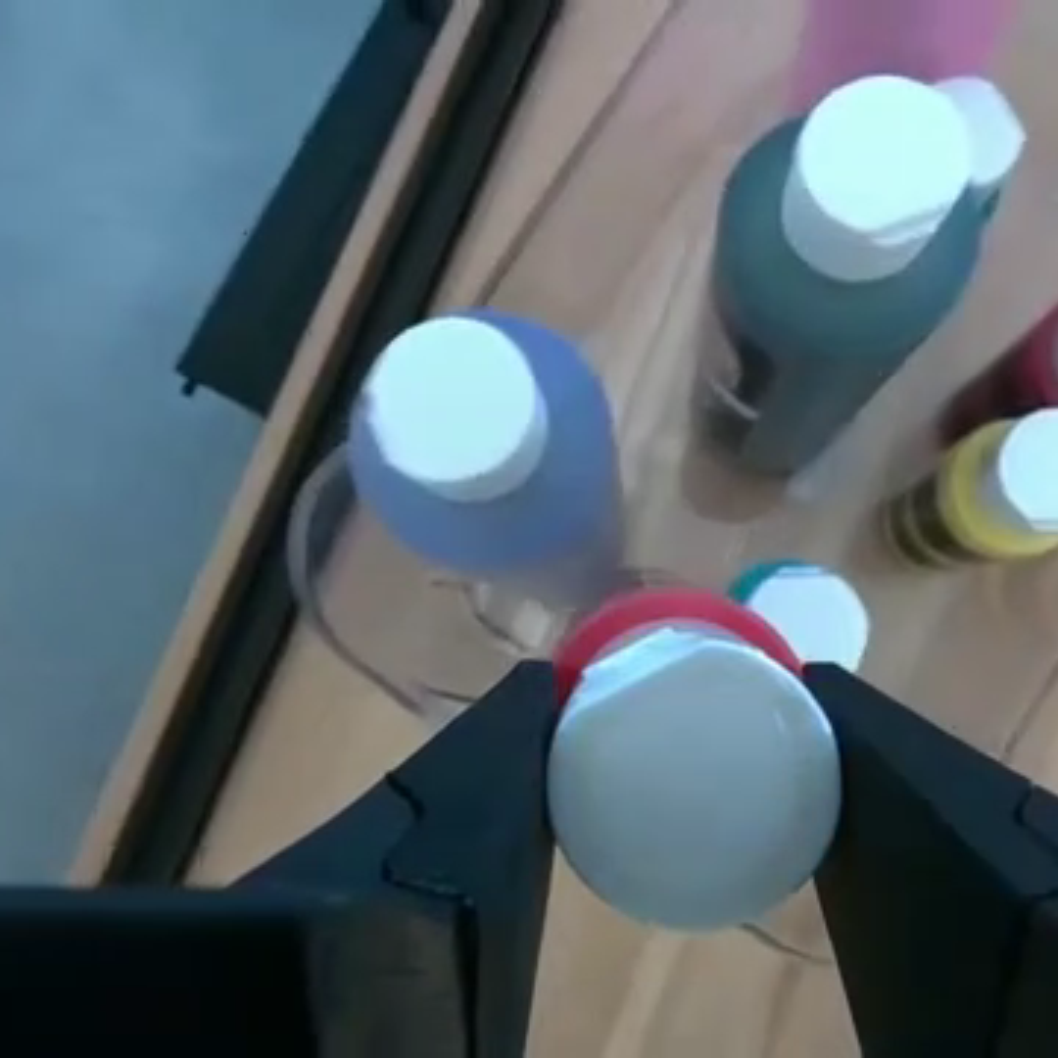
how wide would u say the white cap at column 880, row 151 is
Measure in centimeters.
2.6
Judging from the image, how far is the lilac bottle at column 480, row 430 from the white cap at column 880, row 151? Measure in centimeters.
7.7
